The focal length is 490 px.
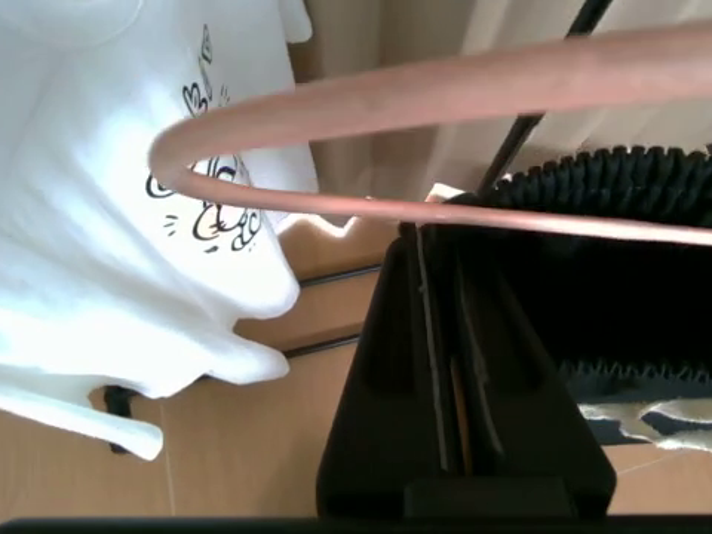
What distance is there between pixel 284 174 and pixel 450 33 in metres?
0.332

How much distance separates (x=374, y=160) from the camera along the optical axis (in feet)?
3.634

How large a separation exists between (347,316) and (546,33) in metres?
0.755

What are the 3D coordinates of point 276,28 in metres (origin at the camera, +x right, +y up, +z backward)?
(-0.087, 0.264, -0.539)

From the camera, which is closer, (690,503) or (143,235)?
(143,235)

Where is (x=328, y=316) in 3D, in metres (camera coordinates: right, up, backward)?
(-0.068, -0.123, -1.209)

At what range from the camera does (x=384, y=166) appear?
1131 mm

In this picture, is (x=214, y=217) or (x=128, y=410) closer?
(x=214, y=217)

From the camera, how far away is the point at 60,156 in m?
0.314

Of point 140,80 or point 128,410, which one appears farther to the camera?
point 128,410

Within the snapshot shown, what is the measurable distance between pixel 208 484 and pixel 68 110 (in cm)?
97.5

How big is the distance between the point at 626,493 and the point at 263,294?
0.987m

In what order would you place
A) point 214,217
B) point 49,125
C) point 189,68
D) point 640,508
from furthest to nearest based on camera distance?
point 640,508 > point 214,217 > point 189,68 > point 49,125

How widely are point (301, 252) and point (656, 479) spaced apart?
1.044 metres

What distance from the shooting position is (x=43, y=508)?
3.507 ft

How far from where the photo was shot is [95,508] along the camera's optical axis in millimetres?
1067

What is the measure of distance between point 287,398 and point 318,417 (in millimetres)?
87

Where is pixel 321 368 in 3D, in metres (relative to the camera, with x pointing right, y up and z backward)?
(-0.085, -0.247, -1.189)

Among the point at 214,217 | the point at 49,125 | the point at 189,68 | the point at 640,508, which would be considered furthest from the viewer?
the point at 640,508

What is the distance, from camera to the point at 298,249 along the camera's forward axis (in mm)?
1273

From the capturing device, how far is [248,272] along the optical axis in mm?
649

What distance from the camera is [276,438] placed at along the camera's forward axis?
1126 mm

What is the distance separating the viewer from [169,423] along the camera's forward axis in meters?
1.137
